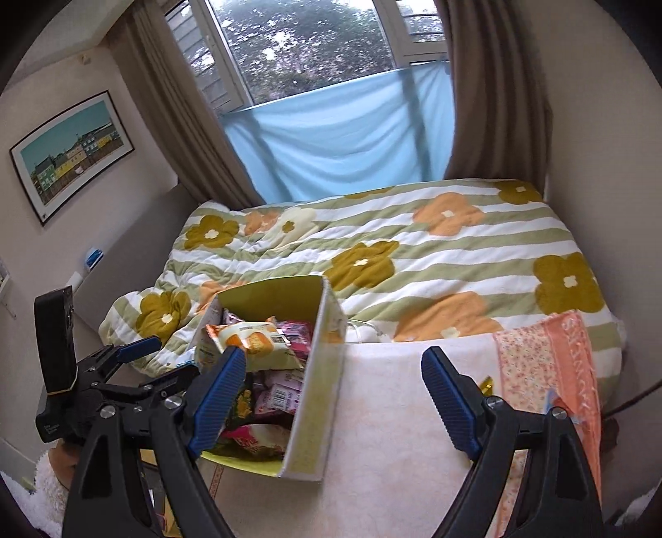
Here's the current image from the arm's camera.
Q: What's the depth of the green-striped flowered quilt at (414, 257) in this frame? (Unit: m)
A: The depth is 0.821 m.
Q: What distance is there between the blue cloth at (339, 137) and the yellow snack at (488, 383)? (Unit: m)
A: About 1.393 m apart.
Q: How far apart are the surface at (203, 387) and the cream towel at (393, 414) in real space, point to point? (Unit: m)
A: About 0.334 m, straight-line.
Q: What distance separates the blue cloth at (339, 137) from the camera? (Unit: m)
A: Maybe 1.274 m.
